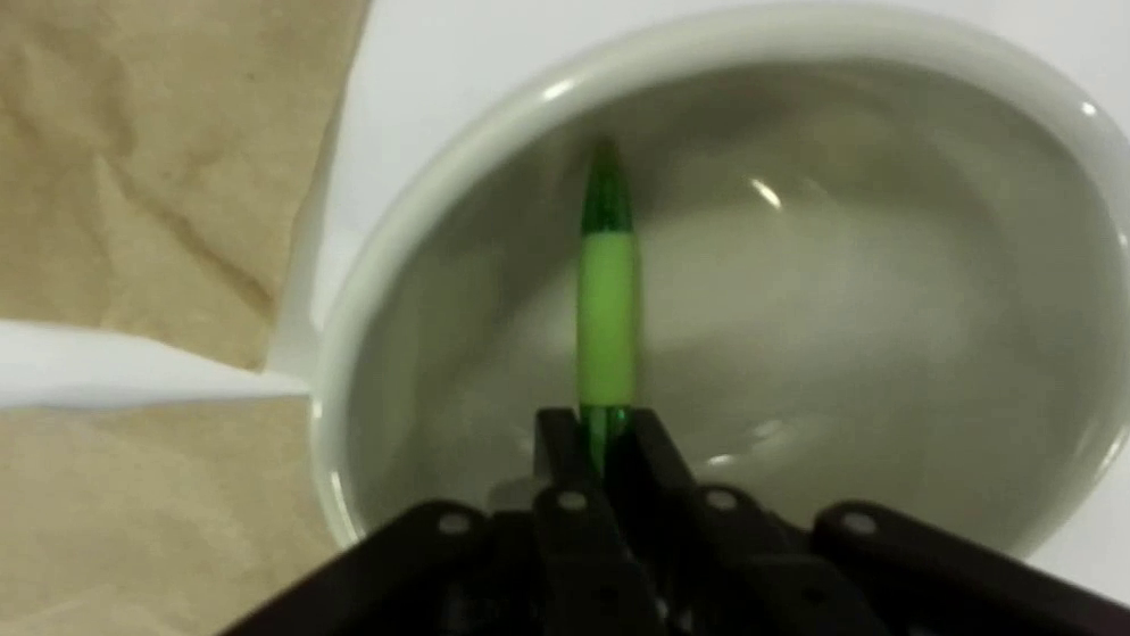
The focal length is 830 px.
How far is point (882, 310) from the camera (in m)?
0.172
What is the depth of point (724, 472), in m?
0.198
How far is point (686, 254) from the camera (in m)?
0.176
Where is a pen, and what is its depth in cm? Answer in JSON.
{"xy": [607, 315], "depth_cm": 15.8}
